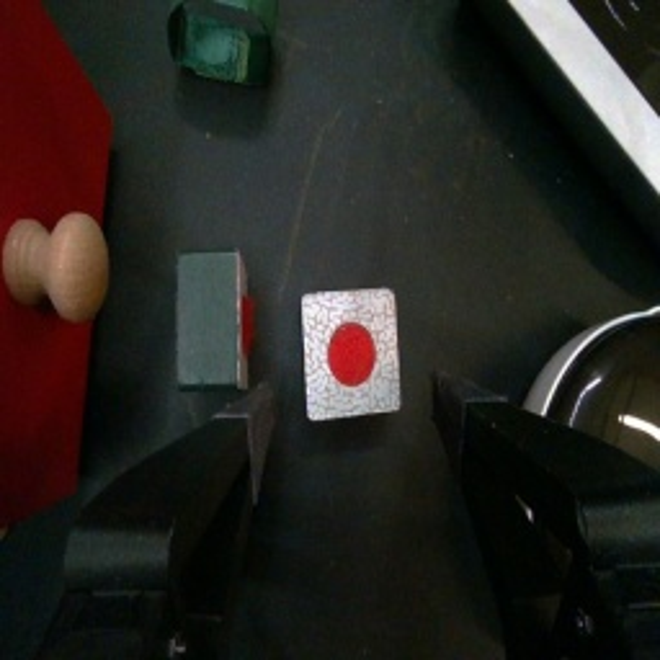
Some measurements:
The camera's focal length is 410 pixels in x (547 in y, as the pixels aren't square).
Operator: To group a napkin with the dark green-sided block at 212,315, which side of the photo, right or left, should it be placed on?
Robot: Left.
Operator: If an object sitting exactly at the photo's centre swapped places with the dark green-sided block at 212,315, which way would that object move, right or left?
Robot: Left.
